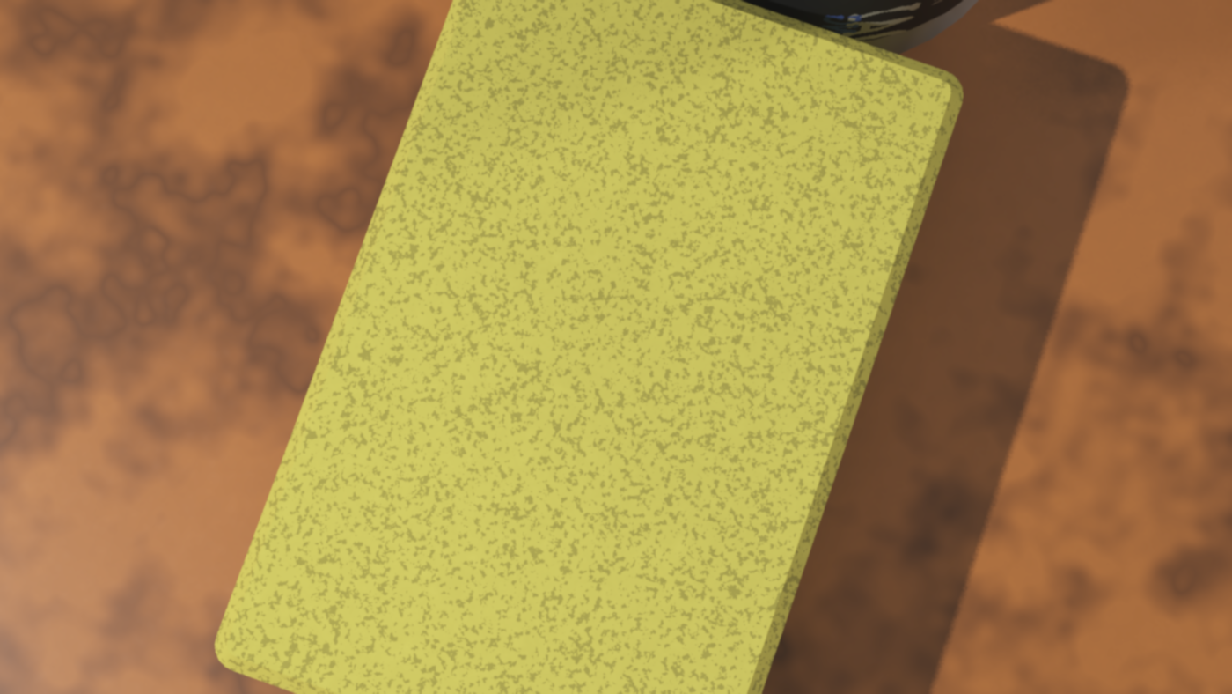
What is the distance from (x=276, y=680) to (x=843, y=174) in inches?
4.11

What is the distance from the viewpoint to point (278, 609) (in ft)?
1.03

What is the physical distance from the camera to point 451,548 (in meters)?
0.31

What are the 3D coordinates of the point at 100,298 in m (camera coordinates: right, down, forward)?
(-0.080, -0.008, 0.359)

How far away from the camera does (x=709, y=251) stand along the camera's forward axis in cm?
32.0

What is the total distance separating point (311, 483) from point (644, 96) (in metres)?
0.07

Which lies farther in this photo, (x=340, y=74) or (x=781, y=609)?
(x=340, y=74)

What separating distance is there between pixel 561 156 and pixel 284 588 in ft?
0.23

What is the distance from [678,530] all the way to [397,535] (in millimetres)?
38

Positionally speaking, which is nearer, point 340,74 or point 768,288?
point 768,288

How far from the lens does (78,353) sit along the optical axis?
35.7 cm

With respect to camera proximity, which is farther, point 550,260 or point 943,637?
point 943,637

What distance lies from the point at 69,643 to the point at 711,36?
0.13m

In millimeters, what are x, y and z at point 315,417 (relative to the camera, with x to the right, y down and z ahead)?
(-41, 10, 317)

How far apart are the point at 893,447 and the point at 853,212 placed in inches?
1.96

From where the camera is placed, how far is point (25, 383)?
0.36 m

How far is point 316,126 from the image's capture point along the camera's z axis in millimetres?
362

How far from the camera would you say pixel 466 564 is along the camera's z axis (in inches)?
12.37

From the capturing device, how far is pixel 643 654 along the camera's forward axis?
313 millimetres

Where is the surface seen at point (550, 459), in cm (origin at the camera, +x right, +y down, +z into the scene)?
(-0.9, 1.5, 31.6)

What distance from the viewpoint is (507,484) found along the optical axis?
0.32 m
